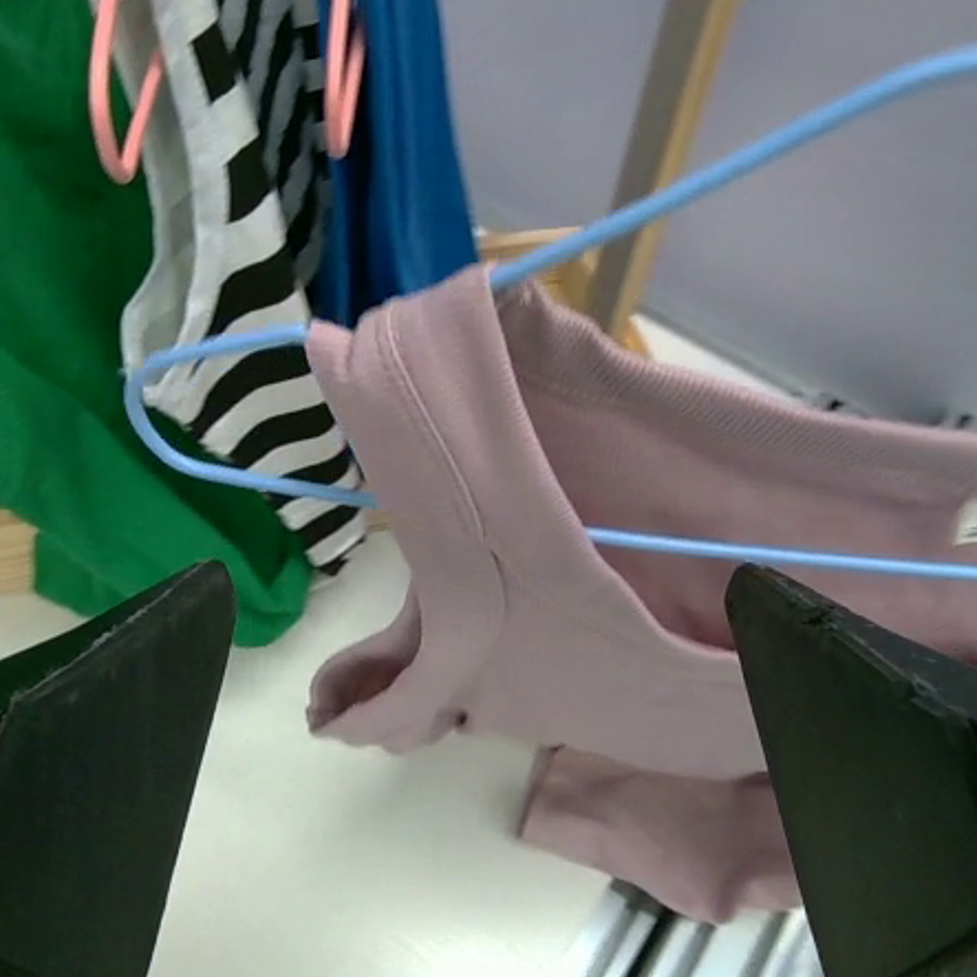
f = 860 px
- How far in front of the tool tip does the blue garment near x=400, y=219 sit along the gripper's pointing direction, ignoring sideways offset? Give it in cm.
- 23.3 centimeters
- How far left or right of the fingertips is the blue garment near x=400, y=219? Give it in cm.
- Left: 4.1 centimeters
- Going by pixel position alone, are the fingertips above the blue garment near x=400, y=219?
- No
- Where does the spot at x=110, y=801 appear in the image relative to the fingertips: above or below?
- Below
